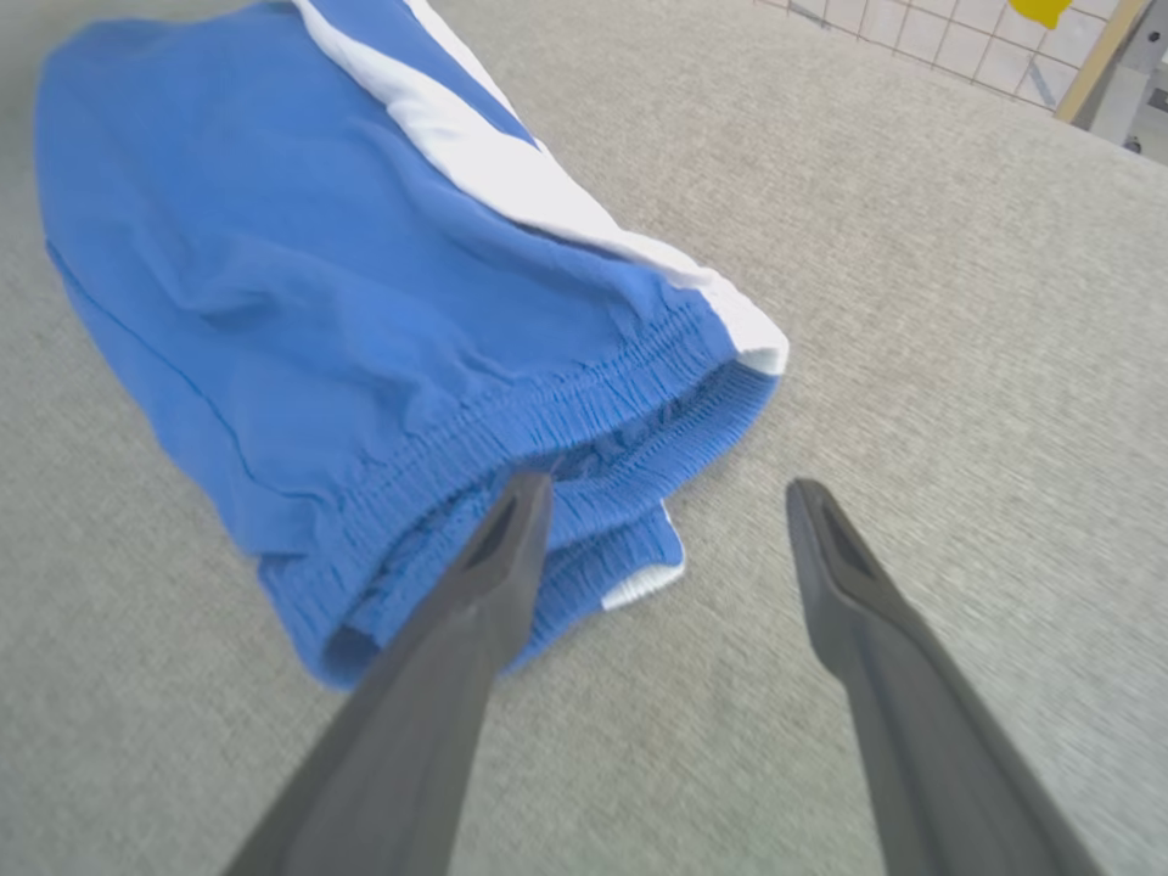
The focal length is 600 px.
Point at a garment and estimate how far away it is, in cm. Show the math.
Pixel: (354, 280)
Edge pixels: (162, 445), (571, 179)
Size in pixels = √((571 - 162)² + (445 - 179)²) = 488 px
Actual size ≈ 13.7 cm
Distance from the camera = focal length · actual size / size in pixels = 600 · 13.7 / 488 = 16.8 cm
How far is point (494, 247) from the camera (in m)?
0.170
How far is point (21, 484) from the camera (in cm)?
18.1
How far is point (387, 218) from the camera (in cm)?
18.4
